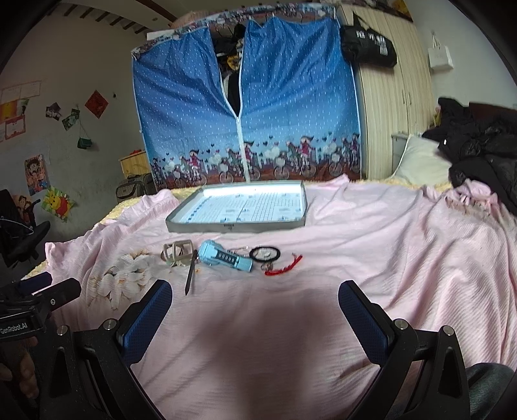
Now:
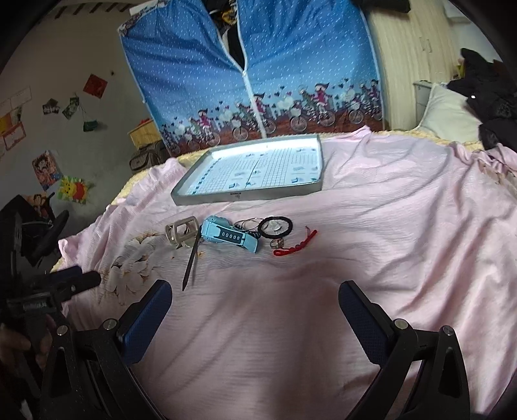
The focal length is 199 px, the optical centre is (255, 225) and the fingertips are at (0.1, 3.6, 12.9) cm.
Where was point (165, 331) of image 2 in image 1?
[161, 336]
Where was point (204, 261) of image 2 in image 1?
[201, 276]
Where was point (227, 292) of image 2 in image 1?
[226, 300]
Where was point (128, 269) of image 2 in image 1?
[123, 277]
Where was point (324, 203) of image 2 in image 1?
[307, 236]
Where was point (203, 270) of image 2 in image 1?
[201, 283]
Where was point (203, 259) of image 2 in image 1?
[201, 275]
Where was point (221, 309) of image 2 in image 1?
[220, 314]
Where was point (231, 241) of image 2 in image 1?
[226, 263]
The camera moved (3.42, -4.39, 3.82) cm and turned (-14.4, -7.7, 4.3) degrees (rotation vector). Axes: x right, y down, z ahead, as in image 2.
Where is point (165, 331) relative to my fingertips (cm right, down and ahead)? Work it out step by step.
In image 1: (161, 336)
Lens distortion: large, but it has little effect on this depth
Without the rotation = (161, 336) rotated by (14.4, 7.7, -4.3) degrees = (205, 279)
Disparity in y = 279 - 331 = -52 px
Pixels from centre = 279 - 225 = 54 px
Depth = (focal length * move down - pixels from centre * move ahead) / disparity = (199 * (-4.39) - 54 * 3.82) / (-52) = (-873.61 - 206.28) / (-52) = -1079.89 / (-52) = 20.8 cm
Right of the camera: about -11.5 cm
Down from the camera: about 13.6 cm
From the fingertips = (right, down, depth) - fingertips = (-11.5, 13.6, 20.8) - (0.1, 3.6, 12.9) = (-11.6, 10.0, 7.9) cm
Would closing now pinch that exact spot? no
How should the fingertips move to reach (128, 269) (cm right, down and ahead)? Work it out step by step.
In image 1: (123, 277)
Lens distortion: too large to triangulate
Depth: about 27.7 cm
Right of the camera: about -21.2 cm
Down from the camera: about 7.4 cm
From the fingertips = (right, down, depth) - fingertips = (-21.2, 7.4, 27.7) - (0.1, 3.6, 12.9) = (-21.3, 3.8, 14.8) cm
Would closing now pinch that exact spot? no
